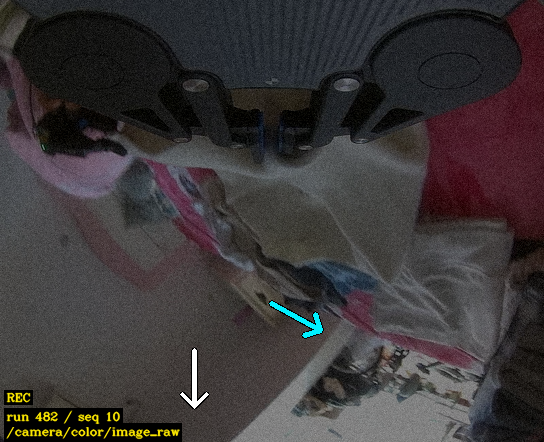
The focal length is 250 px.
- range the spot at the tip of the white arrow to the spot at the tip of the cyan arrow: 1.19 m
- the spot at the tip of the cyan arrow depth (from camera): 1.66 m
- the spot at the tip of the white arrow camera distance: 1.57 m
